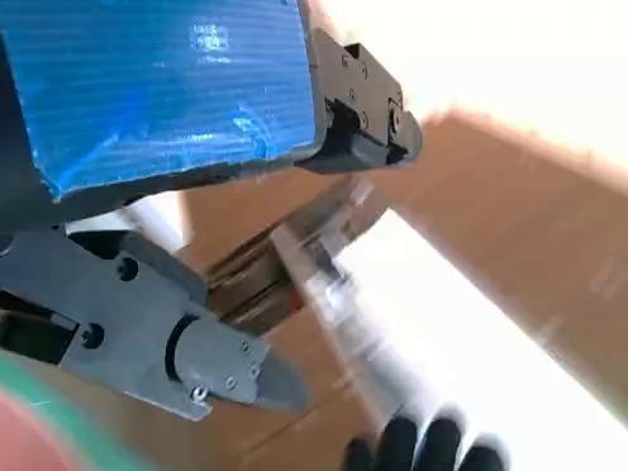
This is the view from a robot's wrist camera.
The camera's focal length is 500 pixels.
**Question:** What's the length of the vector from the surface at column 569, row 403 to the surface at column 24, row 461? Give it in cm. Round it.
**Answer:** 199cm

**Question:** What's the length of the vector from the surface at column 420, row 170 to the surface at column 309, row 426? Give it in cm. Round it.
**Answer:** 186cm

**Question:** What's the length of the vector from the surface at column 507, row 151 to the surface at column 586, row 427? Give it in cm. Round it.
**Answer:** 175cm

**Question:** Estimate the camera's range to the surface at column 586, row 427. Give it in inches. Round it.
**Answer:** 69in

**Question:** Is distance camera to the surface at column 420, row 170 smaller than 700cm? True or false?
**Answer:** true

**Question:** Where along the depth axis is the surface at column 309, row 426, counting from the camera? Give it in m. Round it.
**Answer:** 2.18m

